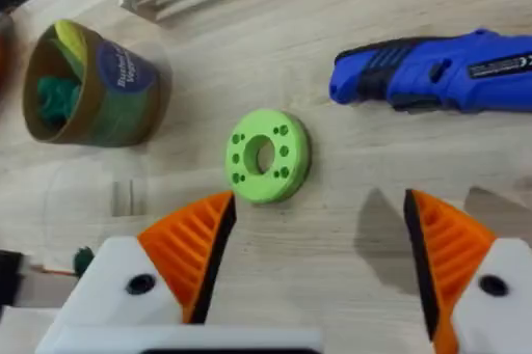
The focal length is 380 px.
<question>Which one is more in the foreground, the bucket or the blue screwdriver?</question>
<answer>Measured from the camera, the closer of the bucket and the blue screwdriver is the blue screwdriver.</answer>
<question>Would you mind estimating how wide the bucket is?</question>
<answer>Side to side, the width of the bucket is about 16.1 cm.</answer>
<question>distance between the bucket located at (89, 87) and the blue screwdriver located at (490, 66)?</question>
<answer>From the bucket to the blue screwdriver it is 36.7 cm.</answer>
